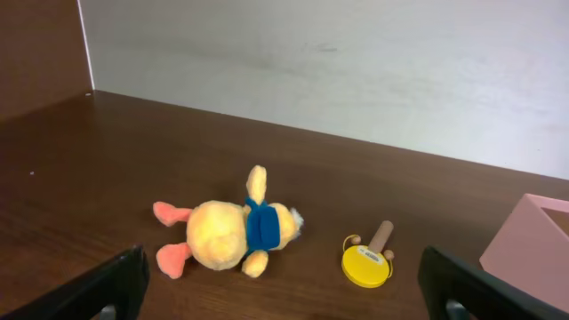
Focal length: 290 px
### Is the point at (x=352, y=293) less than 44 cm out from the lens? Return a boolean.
true

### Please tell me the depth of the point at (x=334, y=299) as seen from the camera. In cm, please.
around 28 cm

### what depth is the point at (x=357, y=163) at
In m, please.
around 0.53 m

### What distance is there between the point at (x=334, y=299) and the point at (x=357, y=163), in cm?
around 29 cm

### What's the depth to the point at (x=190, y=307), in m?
around 0.26 m

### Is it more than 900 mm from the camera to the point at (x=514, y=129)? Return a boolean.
false

